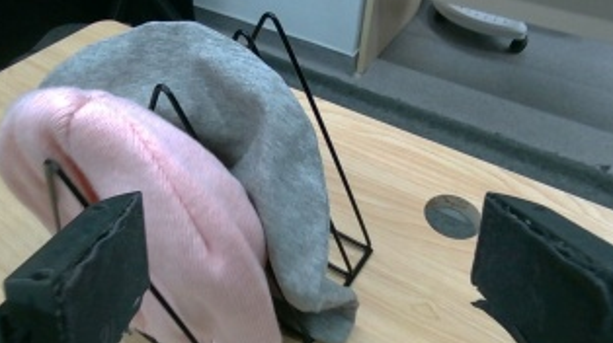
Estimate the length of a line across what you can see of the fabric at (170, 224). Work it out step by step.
Physical size: about 14.8 cm
Endpoints: (19, 100), (272, 308)
Size in the image = sqrt((272 - 19)^2 + (308 - 100)^2) = 328 px
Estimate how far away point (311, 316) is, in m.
0.297
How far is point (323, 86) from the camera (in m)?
1.491
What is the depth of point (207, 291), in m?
0.202
